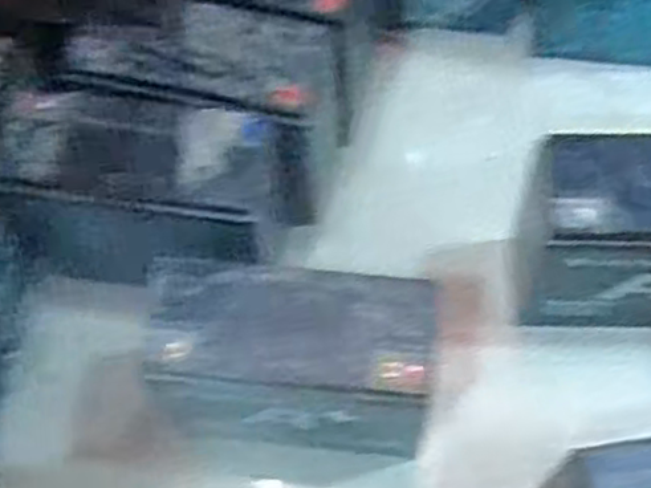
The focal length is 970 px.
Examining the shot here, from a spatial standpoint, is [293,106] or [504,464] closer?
[293,106]

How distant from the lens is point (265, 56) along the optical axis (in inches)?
25.35

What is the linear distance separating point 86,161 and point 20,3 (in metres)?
0.113

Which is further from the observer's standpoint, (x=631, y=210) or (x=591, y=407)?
(x=591, y=407)

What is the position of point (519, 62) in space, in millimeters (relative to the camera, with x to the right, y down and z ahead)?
(168, -157, 835)

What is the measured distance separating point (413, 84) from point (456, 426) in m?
0.285

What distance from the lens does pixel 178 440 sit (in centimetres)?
73.9

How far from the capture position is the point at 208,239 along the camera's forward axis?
722 millimetres

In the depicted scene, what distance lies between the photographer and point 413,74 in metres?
0.815

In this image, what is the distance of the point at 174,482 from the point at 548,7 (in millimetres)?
484

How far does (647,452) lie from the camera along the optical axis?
21.22 inches

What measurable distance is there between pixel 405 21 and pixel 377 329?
0.321m

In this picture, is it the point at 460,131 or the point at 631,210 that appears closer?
the point at 631,210

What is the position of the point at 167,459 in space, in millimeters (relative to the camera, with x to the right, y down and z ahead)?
(-119, 162, 737)

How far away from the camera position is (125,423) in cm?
74.2

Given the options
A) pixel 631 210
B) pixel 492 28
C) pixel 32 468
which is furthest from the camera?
pixel 492 28

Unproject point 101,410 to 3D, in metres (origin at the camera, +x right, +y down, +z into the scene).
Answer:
(-0.169, 0.126, 0.740)

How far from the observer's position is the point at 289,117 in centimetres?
64.6

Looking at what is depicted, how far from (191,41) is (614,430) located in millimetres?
425

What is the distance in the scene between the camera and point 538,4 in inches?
31.44

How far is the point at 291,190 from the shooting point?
0.711 m

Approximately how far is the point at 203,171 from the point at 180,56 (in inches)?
3.34

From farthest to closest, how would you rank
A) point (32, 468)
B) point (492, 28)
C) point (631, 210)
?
point (492, 28), point (32, 468), point (631, 210)
